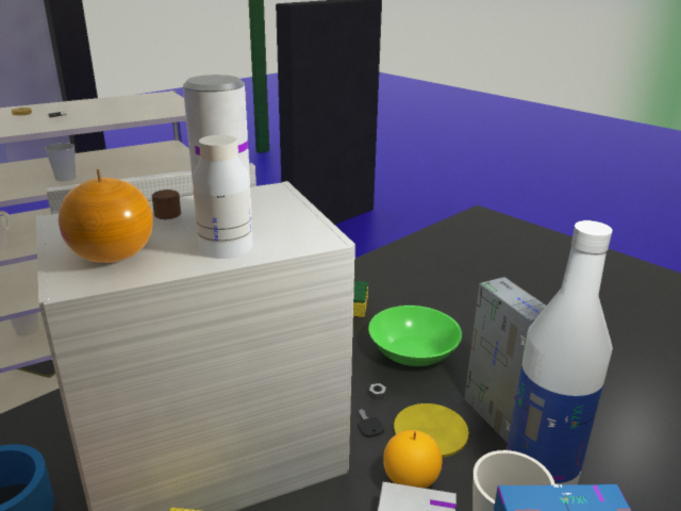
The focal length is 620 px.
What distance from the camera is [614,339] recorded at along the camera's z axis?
2.995ft

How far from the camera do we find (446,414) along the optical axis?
0.755 meters

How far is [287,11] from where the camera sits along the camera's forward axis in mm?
2286

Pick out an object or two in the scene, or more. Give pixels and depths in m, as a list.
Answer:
- cylinder (166, 204): 0.592 m
- key (369, 426): 0.735 m
- coaster (435, 425): 0.738 m
- bowl (415, 334): 0.905 m

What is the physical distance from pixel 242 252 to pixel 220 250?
1.9 cm

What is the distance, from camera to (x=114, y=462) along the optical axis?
542 mm

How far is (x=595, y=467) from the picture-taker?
0.686 m

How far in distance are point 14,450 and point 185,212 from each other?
0.303 metres

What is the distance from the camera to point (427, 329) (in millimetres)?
905

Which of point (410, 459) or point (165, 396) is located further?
point (410, 459)

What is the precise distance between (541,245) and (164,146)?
116.3cm

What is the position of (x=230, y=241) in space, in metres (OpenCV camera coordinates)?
(-0.093, -0.012, 0.521)

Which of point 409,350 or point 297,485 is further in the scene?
point 409,350

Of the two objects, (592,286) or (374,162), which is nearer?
(592,286)

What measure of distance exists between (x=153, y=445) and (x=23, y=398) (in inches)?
54.66

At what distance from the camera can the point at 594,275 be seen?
0.535 m

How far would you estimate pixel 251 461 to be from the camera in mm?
609

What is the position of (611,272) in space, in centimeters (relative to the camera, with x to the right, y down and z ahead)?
(48.3, 2.9, 110.2)
